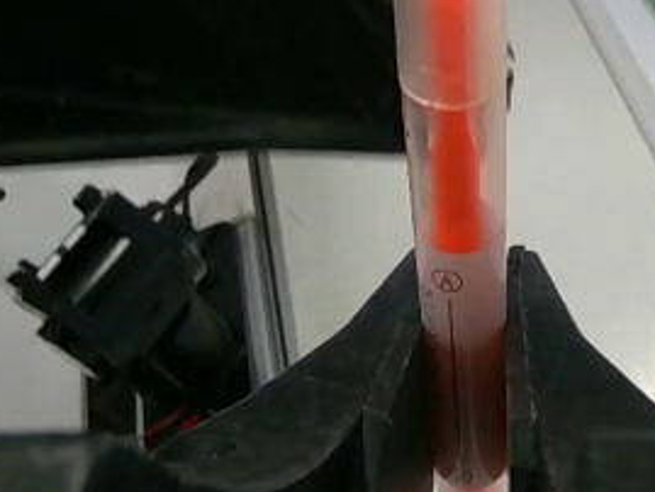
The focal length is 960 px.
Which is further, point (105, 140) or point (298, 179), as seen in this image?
point (298, 179)

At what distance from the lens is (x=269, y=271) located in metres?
0.635

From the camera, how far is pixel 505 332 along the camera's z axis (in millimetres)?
110

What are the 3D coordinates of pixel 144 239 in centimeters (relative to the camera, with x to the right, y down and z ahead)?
(-8.9, -0.4, 50.5)

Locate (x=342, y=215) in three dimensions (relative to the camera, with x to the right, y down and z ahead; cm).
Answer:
(1.1, -2.1, 63.9)

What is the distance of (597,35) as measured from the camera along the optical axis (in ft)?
2.047

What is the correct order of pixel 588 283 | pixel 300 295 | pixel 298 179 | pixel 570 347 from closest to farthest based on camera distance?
1. pixel 570 347
2. pixel 588 283
3. pixel 300 295
4. pixel 298 179

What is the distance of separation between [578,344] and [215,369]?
48.5cm

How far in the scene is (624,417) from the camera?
0.267ft

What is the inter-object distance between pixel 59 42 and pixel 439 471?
2.83 inches

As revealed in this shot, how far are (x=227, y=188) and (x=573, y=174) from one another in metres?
0.243

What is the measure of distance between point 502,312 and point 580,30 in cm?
57.2

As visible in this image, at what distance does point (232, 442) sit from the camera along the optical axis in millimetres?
80

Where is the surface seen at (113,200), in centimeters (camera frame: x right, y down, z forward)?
(-10.3, -2.3, 49.7)

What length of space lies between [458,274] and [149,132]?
4.0 cm

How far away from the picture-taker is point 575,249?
54.9 centimetres

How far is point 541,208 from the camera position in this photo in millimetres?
575

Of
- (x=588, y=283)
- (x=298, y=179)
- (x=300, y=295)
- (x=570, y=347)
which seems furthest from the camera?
(x=298, y=179)

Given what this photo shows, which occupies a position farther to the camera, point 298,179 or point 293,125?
point 298,179

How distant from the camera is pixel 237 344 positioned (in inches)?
23.20

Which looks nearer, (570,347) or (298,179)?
(570,347)

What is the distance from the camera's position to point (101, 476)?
0.135 ft

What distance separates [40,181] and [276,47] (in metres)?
0.401
